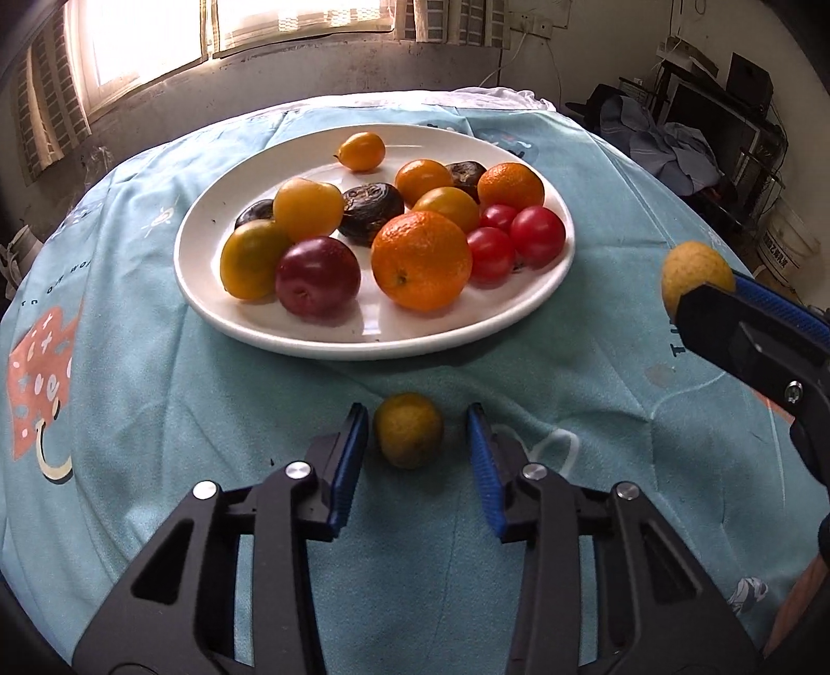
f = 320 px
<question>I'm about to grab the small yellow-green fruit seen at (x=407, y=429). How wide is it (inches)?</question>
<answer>Around 1.0 inches.</answer>
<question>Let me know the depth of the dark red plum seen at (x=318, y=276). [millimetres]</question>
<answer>Around 126 millimetres.</answer>
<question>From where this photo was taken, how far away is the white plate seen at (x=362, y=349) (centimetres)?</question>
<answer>Around 10.8 centimetres.</answer>
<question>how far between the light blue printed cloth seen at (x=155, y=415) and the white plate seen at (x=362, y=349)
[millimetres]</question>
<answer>Around 116 millimetres.</answer>
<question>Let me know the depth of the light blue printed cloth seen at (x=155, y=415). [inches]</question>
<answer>Around 4.5 inches.</answer>
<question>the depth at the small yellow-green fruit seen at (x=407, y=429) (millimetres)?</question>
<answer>Around 107 millimetres.</answer>
